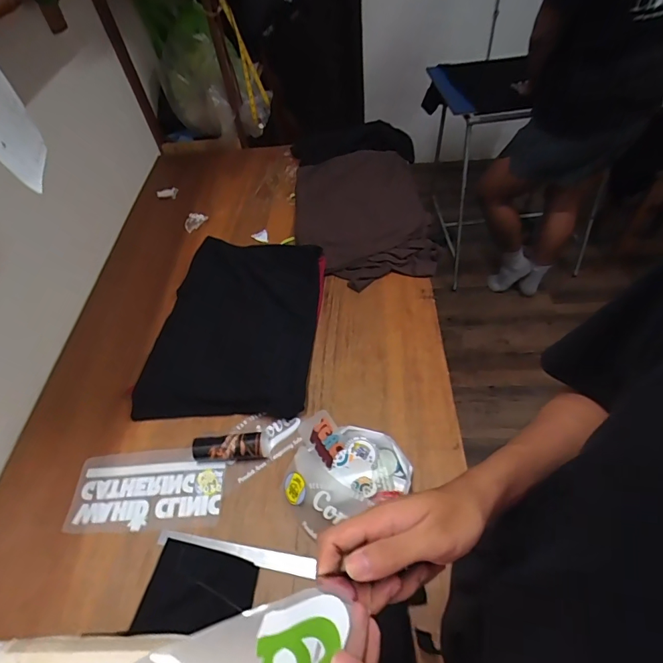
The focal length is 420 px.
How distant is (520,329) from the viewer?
197.6 cm

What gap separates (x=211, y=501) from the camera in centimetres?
76.6

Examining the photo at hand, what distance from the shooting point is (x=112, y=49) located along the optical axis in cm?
126.3

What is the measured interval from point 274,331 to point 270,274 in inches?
6.30

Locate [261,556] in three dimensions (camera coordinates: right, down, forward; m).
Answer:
(-0.117, 0.376, 0.707)

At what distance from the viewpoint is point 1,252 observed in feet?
3.06

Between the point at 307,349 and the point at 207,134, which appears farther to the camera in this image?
the point at 207,134

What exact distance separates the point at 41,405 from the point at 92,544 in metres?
0.36

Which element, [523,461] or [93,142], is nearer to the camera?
[523,461]

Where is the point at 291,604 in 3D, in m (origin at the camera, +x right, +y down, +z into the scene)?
(-0.024, 0.161, 0.250)

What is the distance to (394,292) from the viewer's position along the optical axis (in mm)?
1062

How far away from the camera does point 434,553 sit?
270mm

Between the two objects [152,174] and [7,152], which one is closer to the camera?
[7,152]

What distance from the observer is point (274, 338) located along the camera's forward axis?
1.04m

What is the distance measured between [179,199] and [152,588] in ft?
3.56

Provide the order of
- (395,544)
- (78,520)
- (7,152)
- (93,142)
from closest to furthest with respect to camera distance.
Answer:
(395,544) → (7,152) → (78,520) → (93,142)

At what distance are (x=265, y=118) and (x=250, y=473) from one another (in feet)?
4.04

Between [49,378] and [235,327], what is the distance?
1.438ft

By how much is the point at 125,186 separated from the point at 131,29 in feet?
1.62

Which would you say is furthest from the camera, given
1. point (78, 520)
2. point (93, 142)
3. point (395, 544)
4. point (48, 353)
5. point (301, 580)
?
point (93, 142)

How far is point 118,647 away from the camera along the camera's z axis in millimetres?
504

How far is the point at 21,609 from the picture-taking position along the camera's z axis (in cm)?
68.0

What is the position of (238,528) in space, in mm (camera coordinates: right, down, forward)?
(-162, 342, 734)
